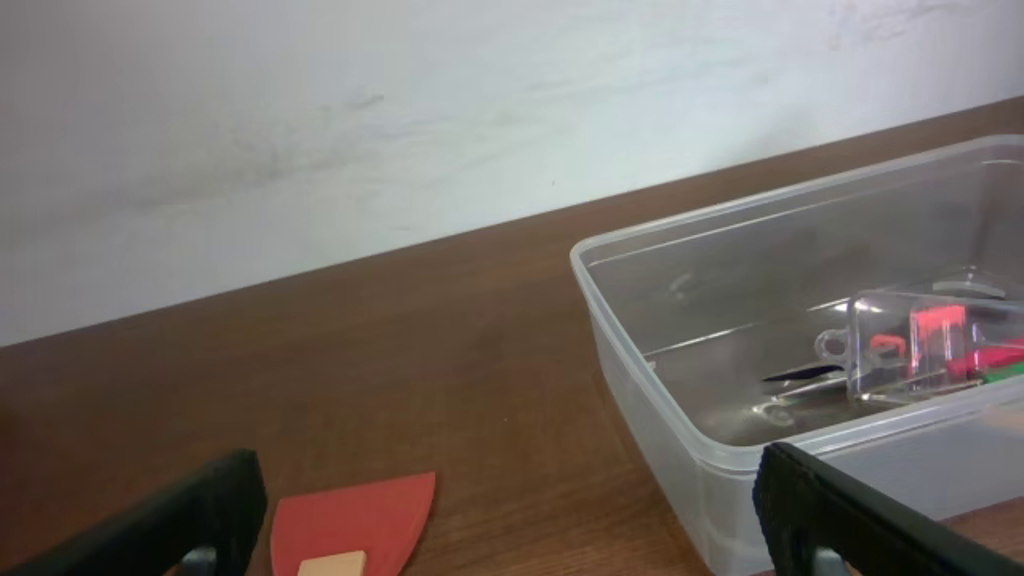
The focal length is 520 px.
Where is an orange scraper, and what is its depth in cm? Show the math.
Position in the image: (364, 519)
Endpoints: (271, 548), (424, 521)
Apparent span = √((424 - 271)² + (548 - 521)²) = 155 px
Real span ≈ 8.3 cm
Distance from the camera = focal length × real span / apparent span = 520 × 8.3 / 155 = 27.8 cm
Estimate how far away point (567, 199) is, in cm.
63.3
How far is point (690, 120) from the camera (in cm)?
61.6
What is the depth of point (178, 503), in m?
0.072
